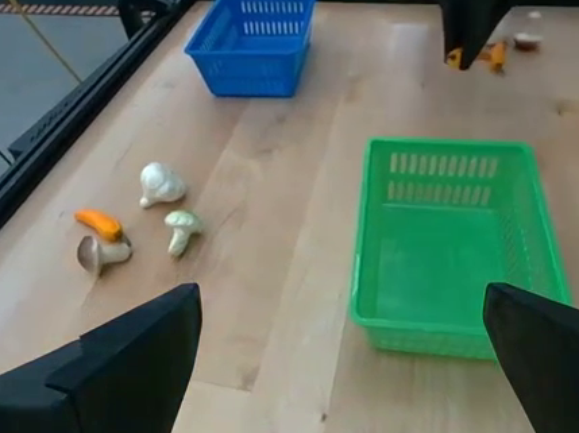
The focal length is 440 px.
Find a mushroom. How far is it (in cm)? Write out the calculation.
Location: (100, 255)
Edge pixels: (78, 253), (124, 261)
Size in the image = √((124 - 78)² + (261 - 253)²) = 47 px
Physical size ≈ 3.3 cm
Distance from the camera = focal length × physical size / size in the image = 440 × 3.3 / 47 = 30.9 cm
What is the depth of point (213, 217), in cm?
35.6
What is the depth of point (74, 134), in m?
0.440
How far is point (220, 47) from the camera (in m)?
0.491
